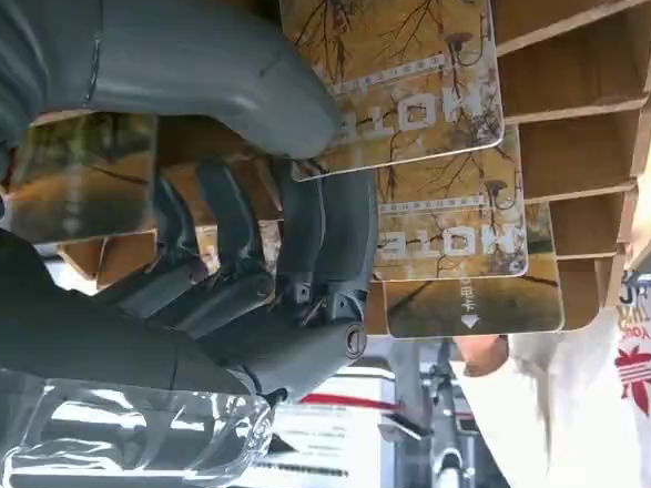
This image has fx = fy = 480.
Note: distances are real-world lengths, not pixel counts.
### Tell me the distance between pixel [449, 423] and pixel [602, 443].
1127 millimetres

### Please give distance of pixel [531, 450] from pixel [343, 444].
5225 millimetres

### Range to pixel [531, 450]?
747 millimetres

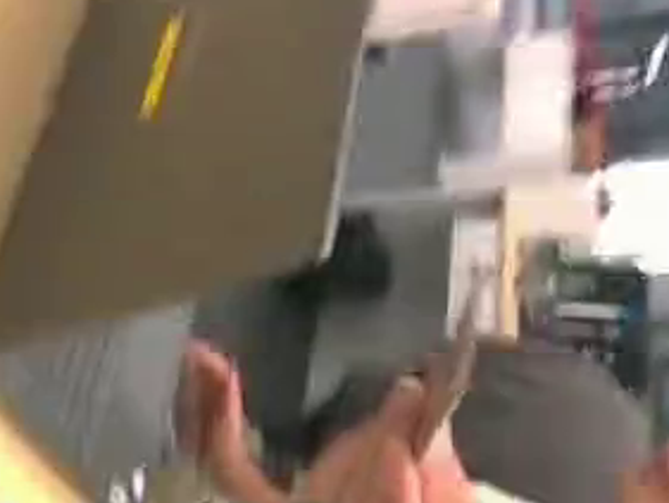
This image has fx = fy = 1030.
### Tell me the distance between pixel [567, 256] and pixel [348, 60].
2684 millimetres

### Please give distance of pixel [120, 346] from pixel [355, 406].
1393 millimetres

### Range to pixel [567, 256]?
3080 millimetres

